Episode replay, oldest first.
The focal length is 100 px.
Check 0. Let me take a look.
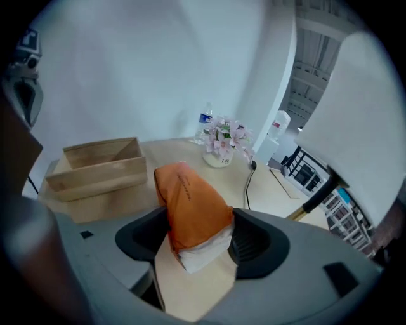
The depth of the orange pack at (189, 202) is 0.088 m.
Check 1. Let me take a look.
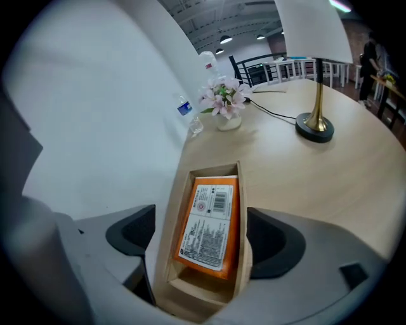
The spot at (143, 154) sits 0.259 m from the camera.
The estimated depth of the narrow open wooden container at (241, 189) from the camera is 0.130 m.
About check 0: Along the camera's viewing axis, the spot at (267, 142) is 1.188 m out.
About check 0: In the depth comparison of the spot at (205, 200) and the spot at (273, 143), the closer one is the spot at (205, 200).
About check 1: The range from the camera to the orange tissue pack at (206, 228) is 0.121 m.
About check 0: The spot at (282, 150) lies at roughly 3.512 m from the camera.
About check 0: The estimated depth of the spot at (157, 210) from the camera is 0.076 m.
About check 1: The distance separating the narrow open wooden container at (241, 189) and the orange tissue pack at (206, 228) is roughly 0.074 m.
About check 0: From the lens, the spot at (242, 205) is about 0.245 m away.
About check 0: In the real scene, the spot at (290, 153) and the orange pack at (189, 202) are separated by 5.055 m, point to point.
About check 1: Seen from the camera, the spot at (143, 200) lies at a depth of 0.222 m.
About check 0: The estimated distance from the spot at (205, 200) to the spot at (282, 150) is 4.930 m.
